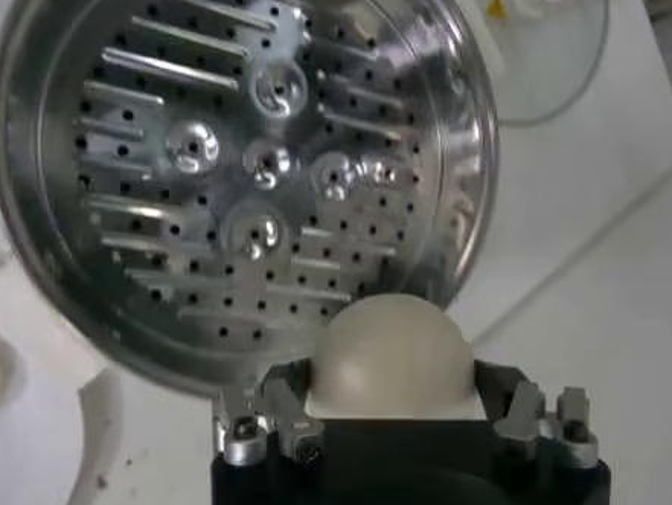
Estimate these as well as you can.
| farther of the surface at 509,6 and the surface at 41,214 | surface at 509,6 |
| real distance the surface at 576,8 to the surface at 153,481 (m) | 0.729 |
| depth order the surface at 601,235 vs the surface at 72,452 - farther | surface at 601,235 |
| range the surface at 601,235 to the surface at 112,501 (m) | 0.654 |
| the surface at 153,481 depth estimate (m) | 0.505 |
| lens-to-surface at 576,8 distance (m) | 0.618 |
